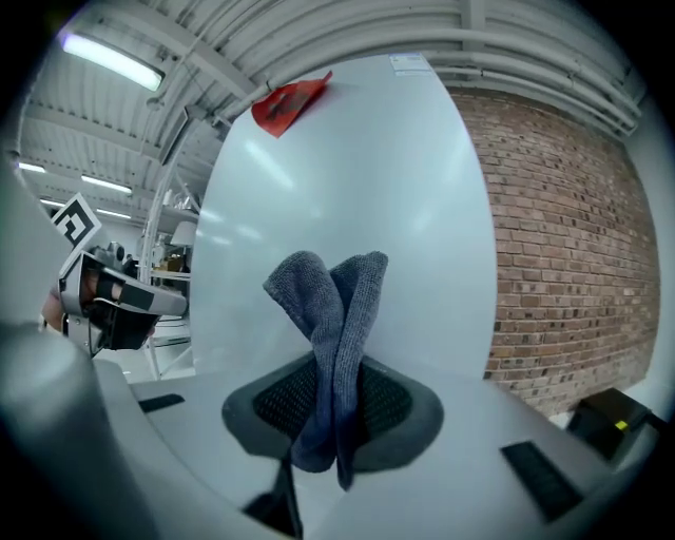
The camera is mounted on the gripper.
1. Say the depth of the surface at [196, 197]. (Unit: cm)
93.7 centimeters
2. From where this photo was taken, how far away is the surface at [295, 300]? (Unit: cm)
9.2 centimeters
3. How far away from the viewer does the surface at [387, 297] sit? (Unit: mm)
140 millimeters
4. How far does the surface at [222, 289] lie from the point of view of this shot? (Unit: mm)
235 millimeters
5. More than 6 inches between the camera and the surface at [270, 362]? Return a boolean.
true
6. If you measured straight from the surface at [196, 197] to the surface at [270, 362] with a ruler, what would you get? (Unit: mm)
1440 millimeters
